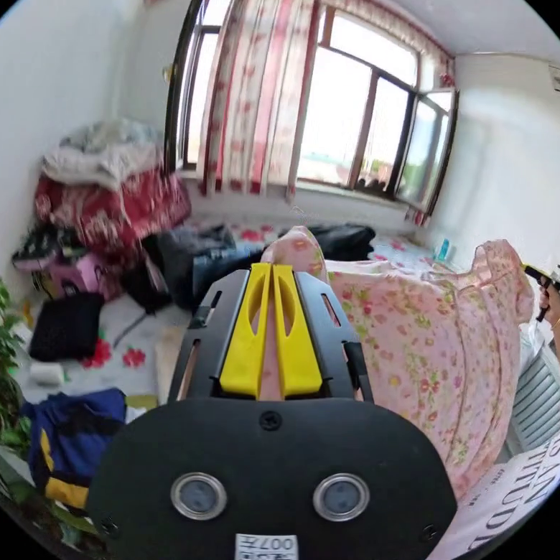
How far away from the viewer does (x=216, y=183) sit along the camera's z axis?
1.409 metres

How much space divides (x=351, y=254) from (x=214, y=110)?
137.8 centimetres

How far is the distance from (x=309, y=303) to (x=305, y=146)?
6.216 feet

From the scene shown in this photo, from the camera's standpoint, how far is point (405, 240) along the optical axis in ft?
6.353

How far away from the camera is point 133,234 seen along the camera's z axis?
28.15 inches

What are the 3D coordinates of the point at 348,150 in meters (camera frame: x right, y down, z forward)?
(0.680, -1.246, 1.654)

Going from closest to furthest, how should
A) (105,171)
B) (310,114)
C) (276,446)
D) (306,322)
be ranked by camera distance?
(276,446), (306,322), (105,171), (310,114)

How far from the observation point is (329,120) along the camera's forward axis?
1450mm

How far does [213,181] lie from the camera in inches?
54.78

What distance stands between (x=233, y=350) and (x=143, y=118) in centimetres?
164.5

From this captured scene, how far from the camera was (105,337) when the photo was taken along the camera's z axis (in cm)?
53.7

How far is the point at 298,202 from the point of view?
5.312 ft

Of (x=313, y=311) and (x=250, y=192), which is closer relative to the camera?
(x=313, y=311)

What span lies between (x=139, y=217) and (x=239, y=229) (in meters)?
0.760

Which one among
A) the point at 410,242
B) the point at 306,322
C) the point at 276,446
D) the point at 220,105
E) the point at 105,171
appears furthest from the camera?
the point at 410,242

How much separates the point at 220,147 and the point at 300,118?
0.655m

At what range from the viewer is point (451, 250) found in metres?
1.628

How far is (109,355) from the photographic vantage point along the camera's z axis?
0.491m

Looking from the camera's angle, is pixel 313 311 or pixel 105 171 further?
pixel 105 171

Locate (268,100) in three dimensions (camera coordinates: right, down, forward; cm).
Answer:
(-8.0, -131.7, 112.2)

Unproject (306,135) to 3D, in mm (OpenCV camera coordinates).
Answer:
(247, -1266, 1493)

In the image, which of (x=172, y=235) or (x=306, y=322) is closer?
(x=306, y=322)

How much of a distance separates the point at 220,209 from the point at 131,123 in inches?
36.77
